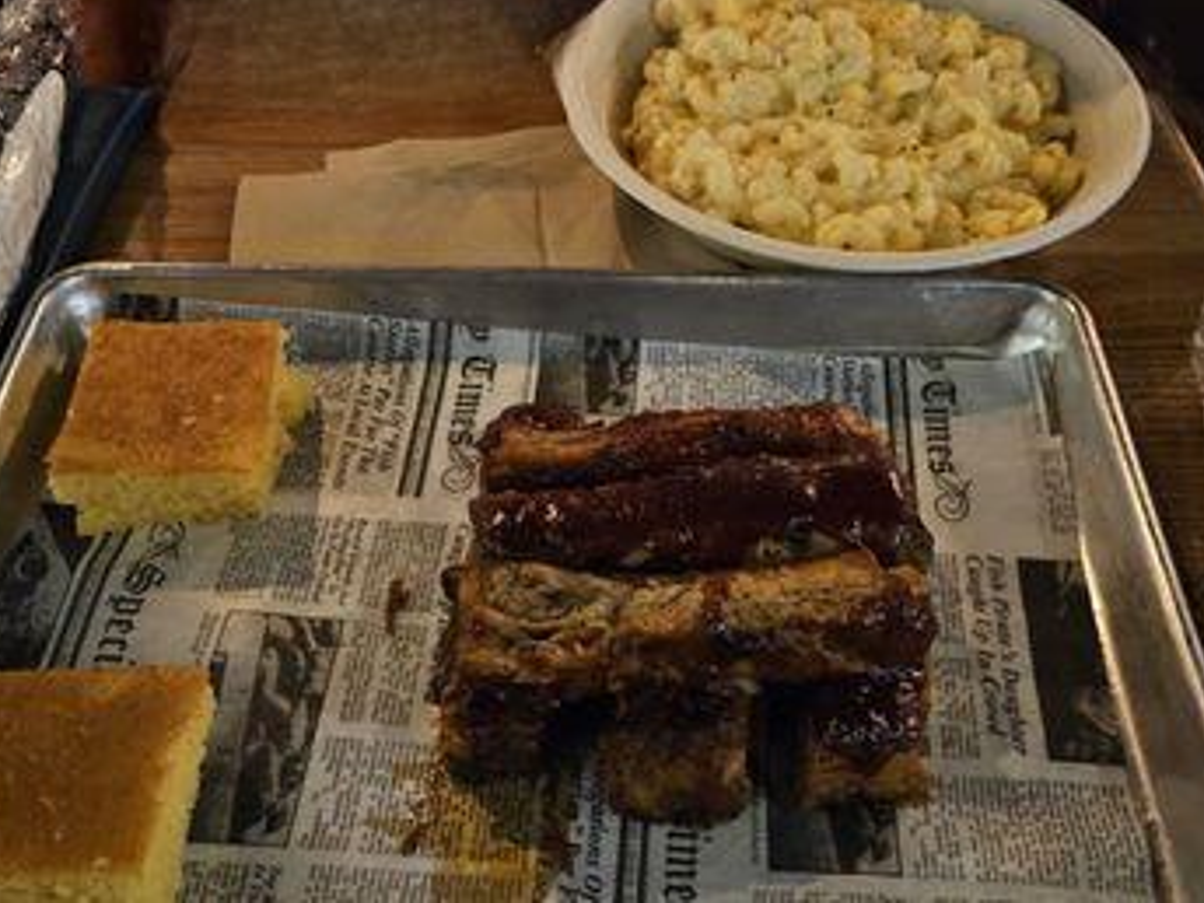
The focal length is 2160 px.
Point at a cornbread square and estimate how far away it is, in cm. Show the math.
Location: (176, 425)
Endpoints: (50, 484), (292, 369)
Apparent span = sqrt((292 - 50)^2 + (484 - 369)^2) = 268 px
Real span: about 7.5 cm
Distance = focal length * real span / apparent span = 2160 * 7.5 / 268 = 60.4 cm
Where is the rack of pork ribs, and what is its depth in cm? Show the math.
Location: (691, 607)
Endpoints: (446, 589), (932, 628)
Apparent span = sqrt((932 - 446)^2 + (628 - 589)^2) = 488 px
Real span: about 12.4 cm
Distance = focal length * real span / apparent span = 2160 * 12.4 / 488 = 54.9 cm
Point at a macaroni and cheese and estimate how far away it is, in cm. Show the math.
Location: (848, 117)
Endpoints: (645, 78), (1079, 162)
Apparent span = sqrt((1079 - 645)^2 + (162 - 78)^2) = 442 px
Real span: about 14.2 cm
Distance = focal length * real span / apparent span = 2160 * 14.2 / 442 = 69.4 cm
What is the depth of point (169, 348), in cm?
62.0
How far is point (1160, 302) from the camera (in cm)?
67.7
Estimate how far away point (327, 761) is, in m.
0.556
